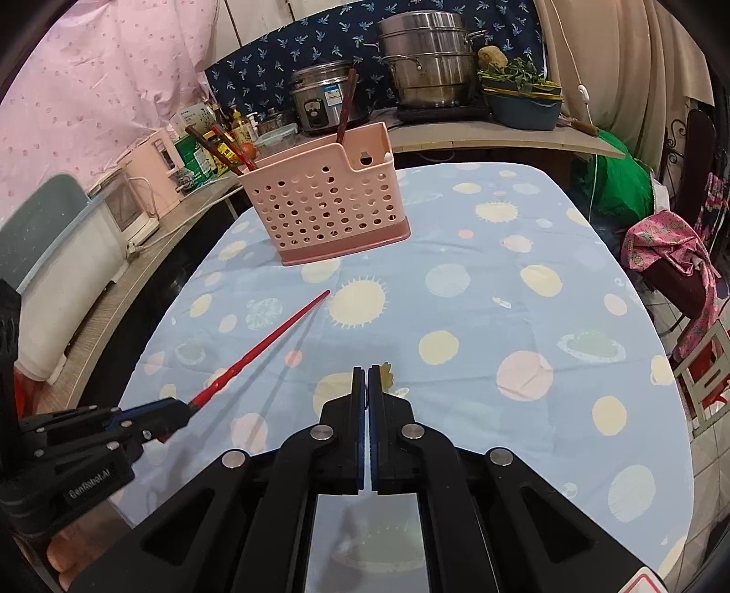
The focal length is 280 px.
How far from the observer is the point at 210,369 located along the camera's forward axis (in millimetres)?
292

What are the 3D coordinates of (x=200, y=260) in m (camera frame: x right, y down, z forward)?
(-0.479, -0.133, 0.706)

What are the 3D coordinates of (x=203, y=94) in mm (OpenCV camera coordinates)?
(-782, -1014, 887)

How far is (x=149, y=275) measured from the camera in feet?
1.363

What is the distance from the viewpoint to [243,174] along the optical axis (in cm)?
29.1

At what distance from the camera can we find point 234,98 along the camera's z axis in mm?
954

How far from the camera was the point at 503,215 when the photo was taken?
1.144ft

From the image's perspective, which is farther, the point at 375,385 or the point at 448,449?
the point at 375,385

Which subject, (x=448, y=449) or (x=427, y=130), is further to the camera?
(x=427, y=130)

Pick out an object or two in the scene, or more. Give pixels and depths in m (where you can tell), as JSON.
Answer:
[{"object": "pink patterned cloth", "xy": [661, 246]}, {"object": "rice cooker", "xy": [319, 98], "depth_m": 0.721}, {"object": "table", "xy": [502, 283], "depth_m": 0.267}, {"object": "red chopstick", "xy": [269, 337], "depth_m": 0.288}]

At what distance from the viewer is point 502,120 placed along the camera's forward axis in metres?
0.590

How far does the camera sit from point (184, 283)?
2.084 ft

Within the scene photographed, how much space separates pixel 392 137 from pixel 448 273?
516 mm

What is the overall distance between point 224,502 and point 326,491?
0.099 feet

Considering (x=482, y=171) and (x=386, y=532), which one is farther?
(x=482, y=171)

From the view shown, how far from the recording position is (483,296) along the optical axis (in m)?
0.262

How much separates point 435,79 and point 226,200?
68.8 cm

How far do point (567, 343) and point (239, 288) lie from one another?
411mm
